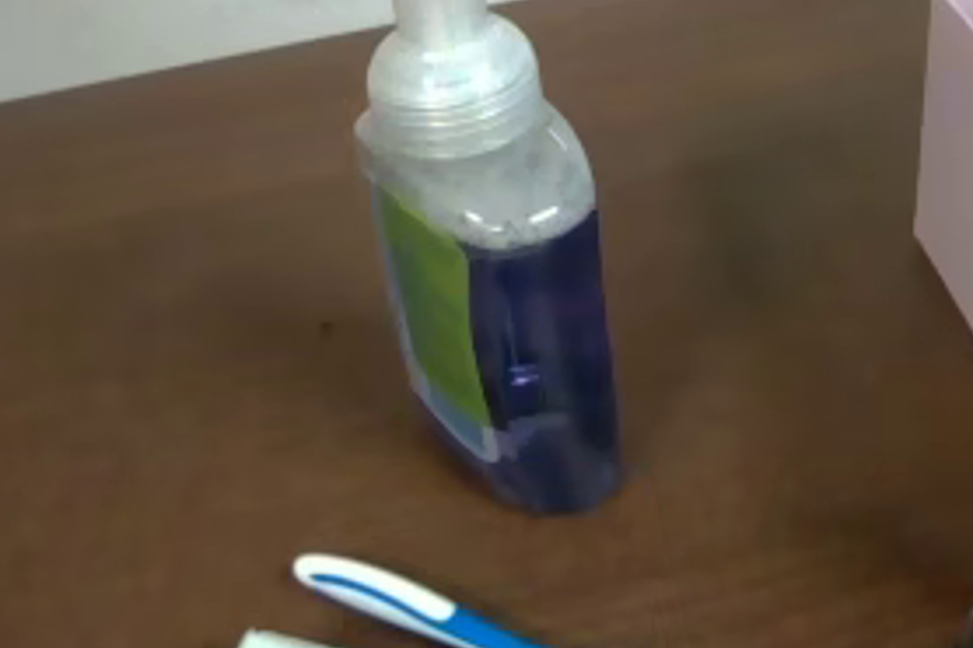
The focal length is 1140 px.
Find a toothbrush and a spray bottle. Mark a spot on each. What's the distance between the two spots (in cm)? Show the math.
Toothbrush: at (351, 583), depth ≈ 29.6 cm
Spray bottle: at (477, 166), depth ≈ 26.0 cm
Difference across the image ≈ 11.2 cm
Depth difference = 29.6 − 26.0 = 3.6 cm
Total distance = √(difference across the image² + depth difference²) = √(11.2² + 3.6²) = 11.8 cm
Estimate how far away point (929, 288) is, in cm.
36.9
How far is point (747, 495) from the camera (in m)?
0.31
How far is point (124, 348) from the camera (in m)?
0.42
